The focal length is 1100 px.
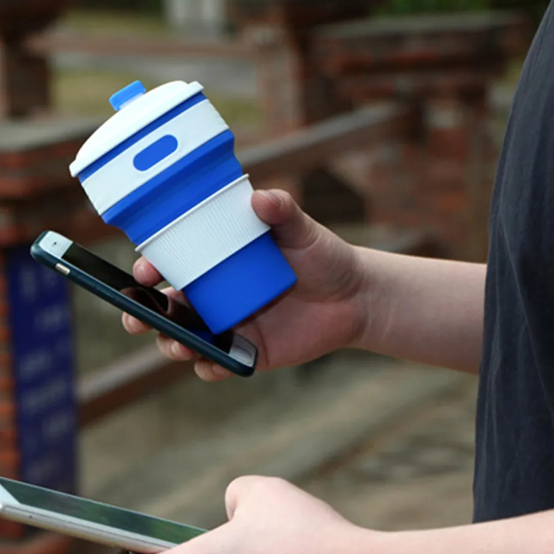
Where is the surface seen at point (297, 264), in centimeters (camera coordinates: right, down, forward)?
(3, -2, 155)

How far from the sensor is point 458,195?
4.91 m

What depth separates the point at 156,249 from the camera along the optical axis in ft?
4.41

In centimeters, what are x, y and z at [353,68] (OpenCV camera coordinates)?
(34, -94, 494)

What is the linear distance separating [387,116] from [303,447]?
165 cm

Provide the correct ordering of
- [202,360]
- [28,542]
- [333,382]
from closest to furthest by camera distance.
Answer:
[202,360] → [28,542] → [333,382]

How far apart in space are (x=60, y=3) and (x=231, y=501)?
20.6ft

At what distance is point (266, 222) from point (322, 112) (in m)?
5.04

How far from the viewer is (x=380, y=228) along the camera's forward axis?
16.9ft

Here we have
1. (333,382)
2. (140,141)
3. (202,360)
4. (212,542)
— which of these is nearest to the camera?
(212,542)

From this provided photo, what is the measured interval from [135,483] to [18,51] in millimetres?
4083

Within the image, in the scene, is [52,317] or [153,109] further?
[52,317]

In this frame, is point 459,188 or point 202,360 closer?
point 202,360

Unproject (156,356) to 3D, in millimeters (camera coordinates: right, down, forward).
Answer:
(-423, 279, 3864)

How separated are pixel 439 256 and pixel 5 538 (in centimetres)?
272

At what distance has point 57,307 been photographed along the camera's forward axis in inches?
119

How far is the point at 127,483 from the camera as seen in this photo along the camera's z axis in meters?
3.62

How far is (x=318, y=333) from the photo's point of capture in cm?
158

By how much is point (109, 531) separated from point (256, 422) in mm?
3351

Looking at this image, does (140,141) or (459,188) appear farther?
(459,188)

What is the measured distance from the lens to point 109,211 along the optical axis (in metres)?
1.30

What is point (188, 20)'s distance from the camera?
17459mm

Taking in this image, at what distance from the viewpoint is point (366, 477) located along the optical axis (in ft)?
12.7
